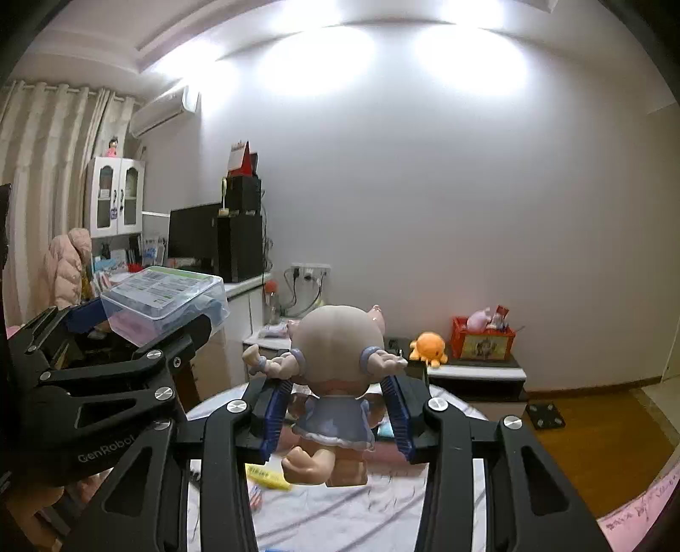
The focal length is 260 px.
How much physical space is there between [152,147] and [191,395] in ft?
7.228

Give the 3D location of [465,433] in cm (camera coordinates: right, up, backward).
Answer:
(3.9, -4.2, -6.2)

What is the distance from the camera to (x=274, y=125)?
1.408 m

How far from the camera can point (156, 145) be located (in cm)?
172.0

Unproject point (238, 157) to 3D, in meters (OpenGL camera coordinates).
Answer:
(-0.536, 0.749, -1.259)

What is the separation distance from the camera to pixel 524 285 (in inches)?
48.64

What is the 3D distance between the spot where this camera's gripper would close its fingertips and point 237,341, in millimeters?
1279

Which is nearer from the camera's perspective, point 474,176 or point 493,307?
point 474,176

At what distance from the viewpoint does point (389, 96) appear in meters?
1.193

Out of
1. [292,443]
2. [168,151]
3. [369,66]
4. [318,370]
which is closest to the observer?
[318,370]

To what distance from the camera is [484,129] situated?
3.604ft

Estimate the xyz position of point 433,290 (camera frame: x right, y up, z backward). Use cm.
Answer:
(55.3, 0.3, -139.2)

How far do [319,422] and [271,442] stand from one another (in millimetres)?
22

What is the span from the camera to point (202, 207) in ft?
4.887

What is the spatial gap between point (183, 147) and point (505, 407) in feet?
9.162

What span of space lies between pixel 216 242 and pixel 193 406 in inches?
39.44

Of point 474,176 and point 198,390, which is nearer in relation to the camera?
point 474,176

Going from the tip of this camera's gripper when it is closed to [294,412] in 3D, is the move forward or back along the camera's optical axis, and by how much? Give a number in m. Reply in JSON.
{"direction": "back", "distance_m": 0.028}

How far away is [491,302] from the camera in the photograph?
4.312 feet

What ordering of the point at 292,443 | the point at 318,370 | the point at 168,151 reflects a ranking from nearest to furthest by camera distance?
the point at 318,370, the point at 292,443, the point at 168,151

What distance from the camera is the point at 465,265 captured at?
131.5cm

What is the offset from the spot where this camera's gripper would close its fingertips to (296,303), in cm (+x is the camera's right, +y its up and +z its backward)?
(-23.3, -4.1, -148.0)

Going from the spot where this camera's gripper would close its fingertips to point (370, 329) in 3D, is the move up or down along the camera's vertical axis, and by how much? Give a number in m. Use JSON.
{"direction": "up", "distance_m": 0.021}

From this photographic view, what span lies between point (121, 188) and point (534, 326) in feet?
10.952

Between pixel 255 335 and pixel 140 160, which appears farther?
pixel 140 160

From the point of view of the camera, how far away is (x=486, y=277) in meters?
1.295

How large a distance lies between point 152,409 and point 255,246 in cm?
147.5
